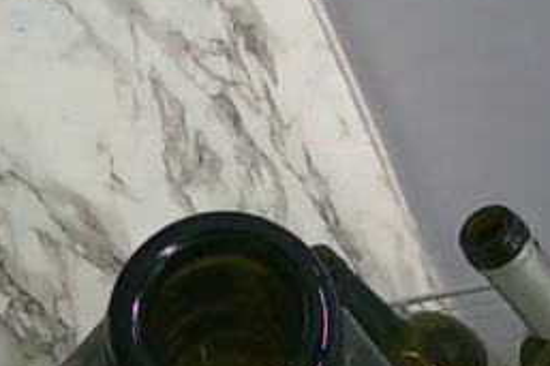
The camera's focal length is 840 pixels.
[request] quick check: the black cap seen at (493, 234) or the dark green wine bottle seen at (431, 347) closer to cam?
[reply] the black cap
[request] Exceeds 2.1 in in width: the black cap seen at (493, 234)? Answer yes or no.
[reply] no
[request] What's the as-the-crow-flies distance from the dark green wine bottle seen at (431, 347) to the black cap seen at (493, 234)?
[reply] 0.115 m
